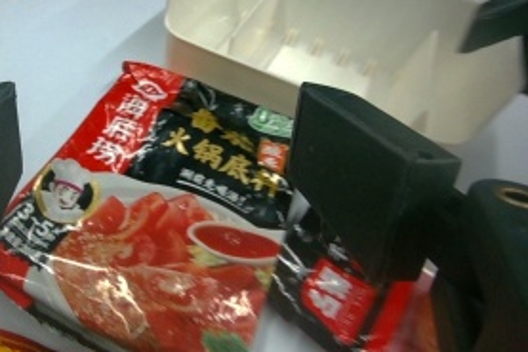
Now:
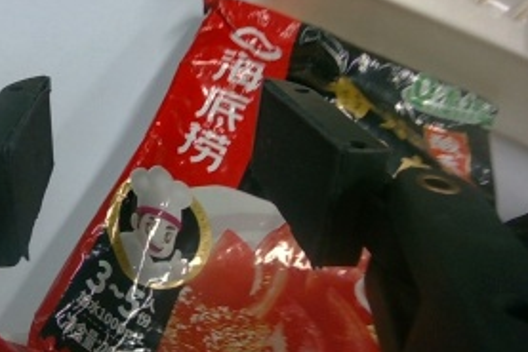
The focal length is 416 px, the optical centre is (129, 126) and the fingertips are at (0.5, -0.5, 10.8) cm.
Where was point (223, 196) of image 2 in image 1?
[113, 178]
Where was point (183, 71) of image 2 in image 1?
[98, 106]
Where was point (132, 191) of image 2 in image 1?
[52, 170]
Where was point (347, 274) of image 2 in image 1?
[185, 222]
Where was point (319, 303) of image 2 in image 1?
[161, 234]
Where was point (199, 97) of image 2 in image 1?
[105, 122]
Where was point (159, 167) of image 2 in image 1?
[72, 159]
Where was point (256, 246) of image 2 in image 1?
[128, 205]
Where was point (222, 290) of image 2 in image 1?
[101, 225]
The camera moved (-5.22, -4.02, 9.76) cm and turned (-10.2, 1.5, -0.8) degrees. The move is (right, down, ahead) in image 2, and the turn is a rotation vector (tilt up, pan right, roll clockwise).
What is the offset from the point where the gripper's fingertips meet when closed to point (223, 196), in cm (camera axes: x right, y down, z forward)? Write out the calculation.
Same point in image 1: (113, 178)
Lens distortion: small
Corrected for the turn = (113, 178) rotated by (10.2, -1.5, 0.8) degrees = (102, 103)
Shift in x = 102 - 223 = -121 px
Pixels from centre = 102 - 129 = -27 px
Depth = (focal length * move right - pixels from centre * move ahead) / shift = (416 * (-5.22) - (-27) * 9.76) / (-121) = (-2171.52 - (-263.52)) / (-121) = -1908 / (-121) = 15.8 cm
Right of the camera = (x - centre x) * depth / focal length = (223 - 129) * 15.8 / 416 = 3.6 cm
Down from the camera = (y - centre y) * depth / focal length = (196 - 126) * 15.8 / 416 = 2.7 cm
From the fingertips = (right, down, depth) - fingertips = (3.6, 2.7, 15.8) - (0.5, -0.5, 10.8) = (3.1, 3.2, 5.0) cm
Would closing now pinch that exact spot? no
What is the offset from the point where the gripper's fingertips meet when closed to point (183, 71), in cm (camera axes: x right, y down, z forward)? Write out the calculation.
Same point in image 1: (98, 106)
Lens distortion: small
Corrected for the turn = (98, 106) rotated by (10.2, -1.5, 0.8) degrees = (87, 30)
Shift in x = 87 - 183 = -96 px
Pixels from centre = 87 - 129 = -42 px
Depth = (focal length * move right - pixels from centre * move ahead) / shift = (416 * (-5.22) - (-42) * 9.76) / (-96) = (-2171.52 - (-409.92)) / (-96) = -1761.6 / (-96) = 18.3 cm
Right of the camera = (x - centre x) * depth / focal length = (183 - 129) * 18.3 / 416 = 2.4 cm
Down from the camera = (y - centre y) * depth / focal length = (71 - 126) * 18.3 / 416 = -2.4 cm
From the fingertips = (right, down, depth) - fingertips = (2.4, -2.4, 18.3) - (0.5, -0.5, 10.8) = (1.9, -1.9, 7.5) cm
Would closing now pinch that exact spot? no
